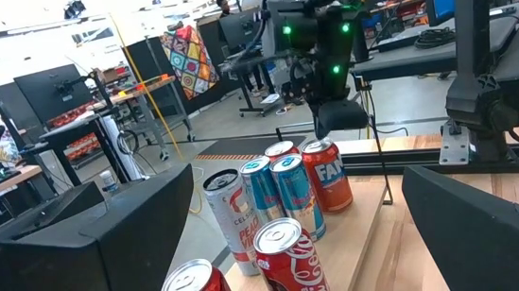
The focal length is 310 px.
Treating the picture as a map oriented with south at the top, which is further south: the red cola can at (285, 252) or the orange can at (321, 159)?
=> the orange can
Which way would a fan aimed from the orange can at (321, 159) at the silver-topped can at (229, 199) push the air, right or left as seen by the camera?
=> left
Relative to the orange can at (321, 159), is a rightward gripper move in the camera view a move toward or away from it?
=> toward
